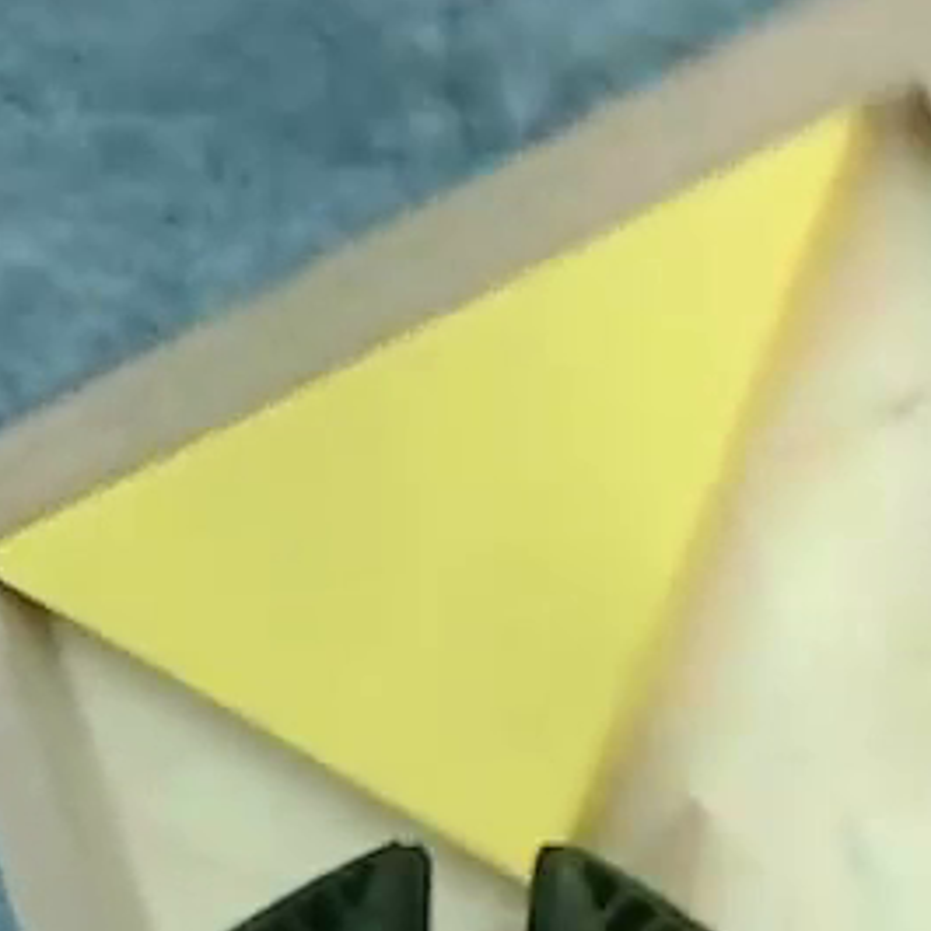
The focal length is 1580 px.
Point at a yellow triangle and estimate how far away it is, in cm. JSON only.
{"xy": [418, 568], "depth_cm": 13.9}
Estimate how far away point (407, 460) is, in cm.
13.9
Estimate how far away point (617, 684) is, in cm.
13.3
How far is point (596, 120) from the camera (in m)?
0.13
